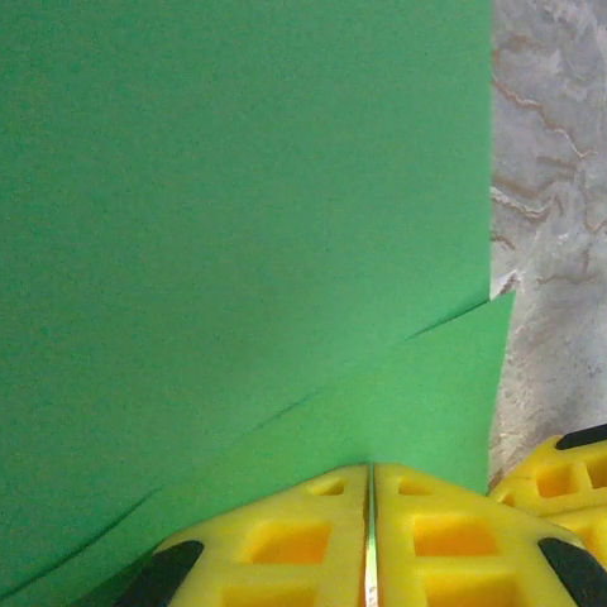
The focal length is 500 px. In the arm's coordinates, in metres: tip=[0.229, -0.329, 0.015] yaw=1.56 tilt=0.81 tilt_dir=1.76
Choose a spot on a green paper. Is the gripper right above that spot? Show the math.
Green paper: pixel (414, 407)
Going straight down, the gripper lands at: (357, 484)
Error right in the image ≈ 0.013 m
Error up in the image ≈ 0.012 m
Image right, in the arm's axes = (cos(yaw), sin(yaw)) = (cos(1.56), sin(1.56)) = (0.011, 1.000)
Image up, in the arm's axes = (-sin(yaw), cos(yaw)) = (-1.000, 0.011)
Move = error right × image right + error up × image up = 0.013 × (0.011, 1.000) + 0.012 × (-1.000, 0.011) = (-0.012, 0.013) m
New position = tip + move = (0.229, -0.329) + (-0.012, 0.013) = (0.217, -0.316) m
Distance to move = √((-0.012)² + 0.013²) = 0.018 m
Lined up (within 0.02 m)? 0.018 < 0.02, so yes
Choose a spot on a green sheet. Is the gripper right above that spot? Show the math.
Green sheet: pixel (218, 199)
Going straight down, the gripper lands at: (357, 484)
Error right in the image ≈ -0.025 m
Error up in the image ≈ 0.056 m
Image right, in the arm's axes = (cos(yaw), sin(yaw)) = (cos(1.56), sin(1.56)) = (0.011, 1.000)
Image up, in the arm's axes = (-sin(yaw), cos(yaw)) = (-1.000, 0.011)
Move = error right × image right + error up × image up = -0.025 × (0.011, 1.000) + 0.056 × (-1.000, 0.011) = (-0.056, -0.024) m
New position = tip + move = (0.229, -0.329) + (-0.056, -0.024) = (0.173, -0.353) m
Distance to move = √((-0.056)² + (-0.024)²) = 0.061 m
Lined up (within 0.02 m)? 0.061 ≥ 0.02, so no
